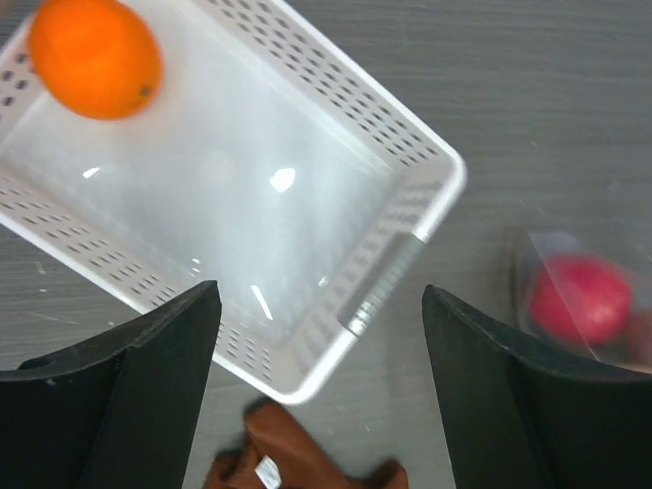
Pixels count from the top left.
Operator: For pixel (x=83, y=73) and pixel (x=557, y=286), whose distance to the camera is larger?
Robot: pixel (x=557, y=286)
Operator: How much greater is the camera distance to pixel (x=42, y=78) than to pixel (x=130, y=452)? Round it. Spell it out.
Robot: sixteen centimetres
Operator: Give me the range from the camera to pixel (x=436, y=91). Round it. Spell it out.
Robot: thirty-six centimetres
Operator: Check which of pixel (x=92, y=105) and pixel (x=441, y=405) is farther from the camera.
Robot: pixel (x=92, y=105)
